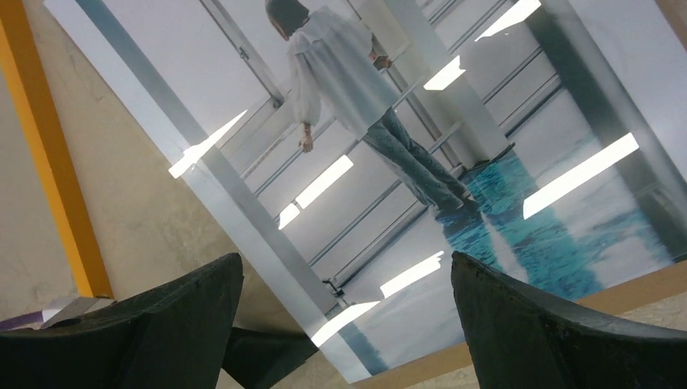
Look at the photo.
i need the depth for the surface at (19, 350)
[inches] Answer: The surface at (19, 350) sits about 1.9 inches away.
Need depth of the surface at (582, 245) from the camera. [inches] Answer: I'd say 8.3 inches.
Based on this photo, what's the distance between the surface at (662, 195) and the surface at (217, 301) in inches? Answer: Looks like 9.0 inches.
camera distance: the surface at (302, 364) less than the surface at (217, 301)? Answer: No
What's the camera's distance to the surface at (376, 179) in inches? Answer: Looks like 9.3 inches.
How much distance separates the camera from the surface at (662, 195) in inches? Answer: 7.5 inches from the camera.
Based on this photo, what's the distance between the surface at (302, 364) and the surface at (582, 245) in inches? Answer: It comes to 9.8 inches.
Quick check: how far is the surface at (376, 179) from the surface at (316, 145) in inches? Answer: About 1.9 inches apart.
